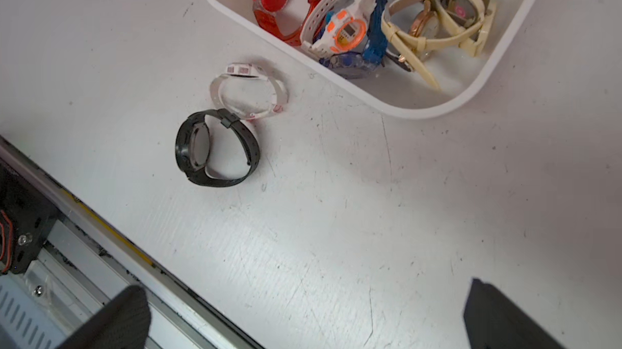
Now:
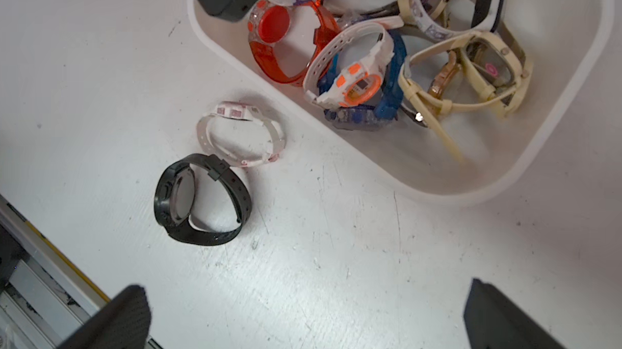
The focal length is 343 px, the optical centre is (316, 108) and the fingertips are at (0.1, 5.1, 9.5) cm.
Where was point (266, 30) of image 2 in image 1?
out of view
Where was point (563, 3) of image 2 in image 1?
out of view
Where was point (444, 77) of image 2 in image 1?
[420, 22]
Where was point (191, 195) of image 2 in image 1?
[207, 149]
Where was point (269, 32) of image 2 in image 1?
[271, 1]
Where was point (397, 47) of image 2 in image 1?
out of view
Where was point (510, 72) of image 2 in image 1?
[474, 10]
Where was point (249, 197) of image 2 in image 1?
[257, 145]
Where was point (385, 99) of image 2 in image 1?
[371, 45]
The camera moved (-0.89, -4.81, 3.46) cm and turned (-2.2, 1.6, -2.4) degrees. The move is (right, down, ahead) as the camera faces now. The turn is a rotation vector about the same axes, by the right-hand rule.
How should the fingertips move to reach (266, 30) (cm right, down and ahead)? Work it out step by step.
In image 1: out of view, so can't triangulate
Depth ~ 27.1 cm
Right of the camera ~ -3.9 cm
Down from the camera ~ -5.8 cm
Offset = (right, down, depth) - fingertips = (-3.9, -5.8, 27.1) - (0.1, 5.1, 9.5) = (-4.0, -10.9, 17.6) cm
Is that point where the fingertips would close? no
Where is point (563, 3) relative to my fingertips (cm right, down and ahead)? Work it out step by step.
In image 1: out of view, so can't triangulate
Depth ~ 21.4 cm
Right of the camera ~ 15.5 cm
Down from the camera ~ -6.1 cm
Offset = (right, down, depth) - fingertips = (15.5, -6.1, 21.4) - (0.1, 5.1, 9.5) = (15.4, -11.2, 11.9) cm
Is that point where the fingertips would close? no
